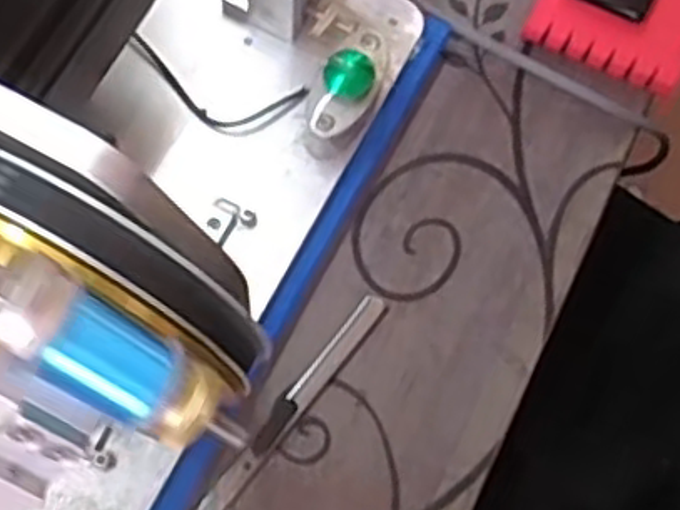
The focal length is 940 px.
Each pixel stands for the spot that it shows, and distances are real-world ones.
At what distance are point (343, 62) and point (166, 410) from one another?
235mm

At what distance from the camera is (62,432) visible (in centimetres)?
22.8

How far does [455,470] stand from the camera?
425 millimetres

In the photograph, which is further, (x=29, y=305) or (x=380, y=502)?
(x=380, y=502)

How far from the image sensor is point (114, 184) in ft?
0.765

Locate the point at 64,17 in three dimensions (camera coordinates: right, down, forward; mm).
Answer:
(-110, -95, 375)

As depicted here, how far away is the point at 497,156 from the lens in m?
0.469

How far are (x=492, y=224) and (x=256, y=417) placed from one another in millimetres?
147

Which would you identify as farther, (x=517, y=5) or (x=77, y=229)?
(x=517, y=5)

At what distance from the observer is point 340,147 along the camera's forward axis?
0.427m

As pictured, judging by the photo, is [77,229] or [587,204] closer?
[77,229]

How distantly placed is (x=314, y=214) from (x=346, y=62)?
69 millimetres

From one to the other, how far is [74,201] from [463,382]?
25.1 centimetres

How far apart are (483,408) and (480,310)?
0.047m

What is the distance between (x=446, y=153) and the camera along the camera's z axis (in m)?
0.467

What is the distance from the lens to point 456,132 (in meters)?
0.470

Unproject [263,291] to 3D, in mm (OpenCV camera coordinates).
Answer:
(-35, 17, 420)

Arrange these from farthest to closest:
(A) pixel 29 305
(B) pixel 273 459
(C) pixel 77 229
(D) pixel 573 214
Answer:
(D) pixel 573 214 → (B) pixel 273 459 → (C) pixel 77 229 → (A) pixel 29 305

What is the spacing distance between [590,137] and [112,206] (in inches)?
12.33

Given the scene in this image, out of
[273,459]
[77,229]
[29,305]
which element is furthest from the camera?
[273,459]

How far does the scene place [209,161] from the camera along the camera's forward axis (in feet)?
1.419

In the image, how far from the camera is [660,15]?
1.598 ft

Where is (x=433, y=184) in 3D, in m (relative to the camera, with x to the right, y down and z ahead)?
(0.046, -0.034, 0.463)
